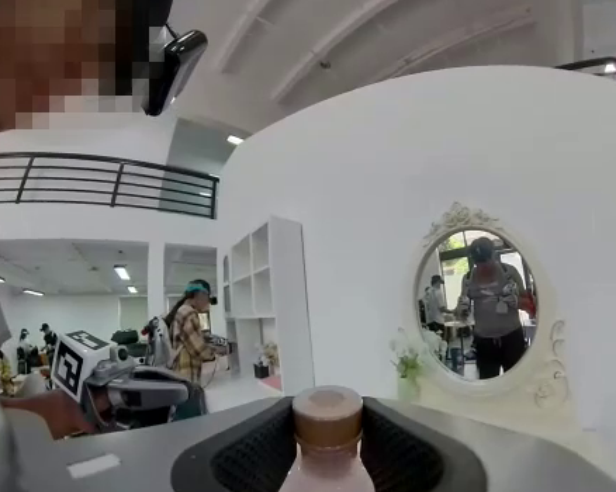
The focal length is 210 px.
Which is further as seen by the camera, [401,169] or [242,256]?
[242,256]

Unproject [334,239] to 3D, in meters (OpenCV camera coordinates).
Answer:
(0.157, -0.040, 1.299)

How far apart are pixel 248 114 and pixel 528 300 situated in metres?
5.44

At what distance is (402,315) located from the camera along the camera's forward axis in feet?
2.72

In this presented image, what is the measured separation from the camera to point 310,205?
1.53m

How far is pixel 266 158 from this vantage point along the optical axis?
7.413 ft

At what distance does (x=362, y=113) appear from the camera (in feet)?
4.17

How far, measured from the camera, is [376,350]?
0.94m

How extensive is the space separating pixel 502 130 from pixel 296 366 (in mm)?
1651

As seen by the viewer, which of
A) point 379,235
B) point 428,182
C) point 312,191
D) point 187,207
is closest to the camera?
point 428,182

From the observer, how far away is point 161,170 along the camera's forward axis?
10.954ft

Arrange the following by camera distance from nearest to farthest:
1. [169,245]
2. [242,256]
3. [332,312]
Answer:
[332,312], [242,256], [169,245]

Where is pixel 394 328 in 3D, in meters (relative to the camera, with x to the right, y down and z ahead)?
(0.406, 0.378, 0.889)

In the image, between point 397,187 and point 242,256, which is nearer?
point 397,187

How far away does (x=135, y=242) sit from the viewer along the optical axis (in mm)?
2662

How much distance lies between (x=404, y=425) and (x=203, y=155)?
5.27 metres

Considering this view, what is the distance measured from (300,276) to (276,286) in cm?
20.5

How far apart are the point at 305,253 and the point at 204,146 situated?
14.068 ft

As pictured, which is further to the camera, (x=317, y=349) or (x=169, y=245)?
(x=169, y=245)

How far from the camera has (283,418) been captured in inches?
2.95

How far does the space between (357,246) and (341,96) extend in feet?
3.84

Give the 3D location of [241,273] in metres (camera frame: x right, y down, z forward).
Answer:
(-0.572, 0.222, 1.781)

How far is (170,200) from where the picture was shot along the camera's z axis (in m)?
3.23
